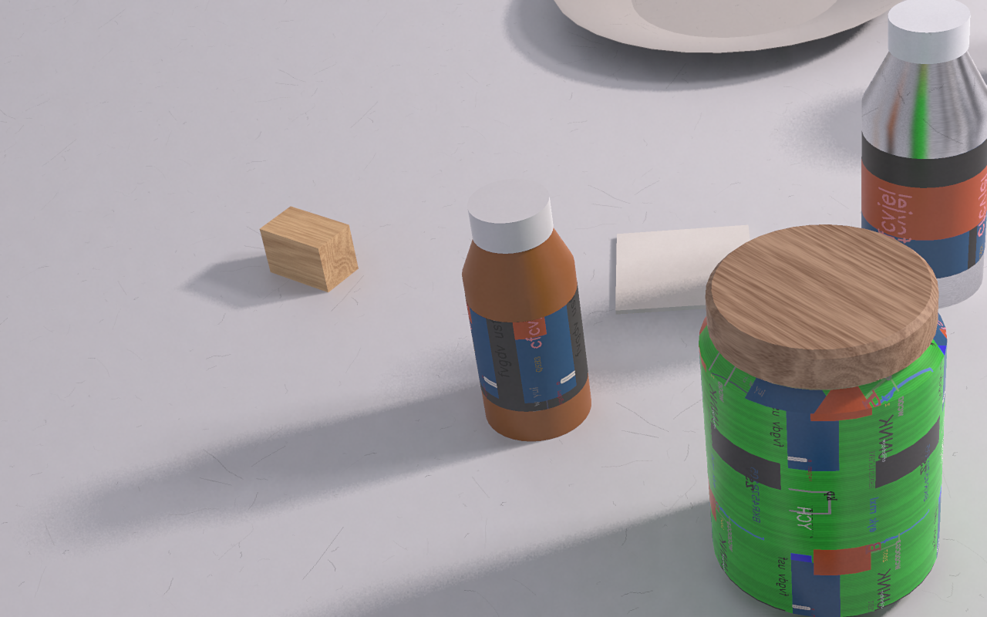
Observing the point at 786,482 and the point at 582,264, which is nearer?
the point at 786,482

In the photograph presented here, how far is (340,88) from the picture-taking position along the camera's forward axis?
89.0 centimetres

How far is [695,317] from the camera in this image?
678mm

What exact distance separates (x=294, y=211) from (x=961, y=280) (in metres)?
0.294

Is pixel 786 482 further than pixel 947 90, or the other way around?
pixel 947 90

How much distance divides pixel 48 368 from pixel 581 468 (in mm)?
250

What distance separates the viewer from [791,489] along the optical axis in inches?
19.64

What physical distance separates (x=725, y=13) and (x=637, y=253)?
0.232 meters

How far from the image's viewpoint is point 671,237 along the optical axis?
72.5 centimetres

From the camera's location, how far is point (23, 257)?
0.787 metres

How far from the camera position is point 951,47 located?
60.6cm

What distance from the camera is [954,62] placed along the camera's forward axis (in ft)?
2.006

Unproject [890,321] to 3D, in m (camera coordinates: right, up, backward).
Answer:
(0.117, -0.004, -0.477)

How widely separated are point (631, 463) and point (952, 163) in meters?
0.169

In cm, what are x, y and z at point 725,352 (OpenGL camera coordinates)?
(7.0, -1.3, -49.3)

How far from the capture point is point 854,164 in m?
0.759

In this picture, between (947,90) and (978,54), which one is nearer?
(947,90)
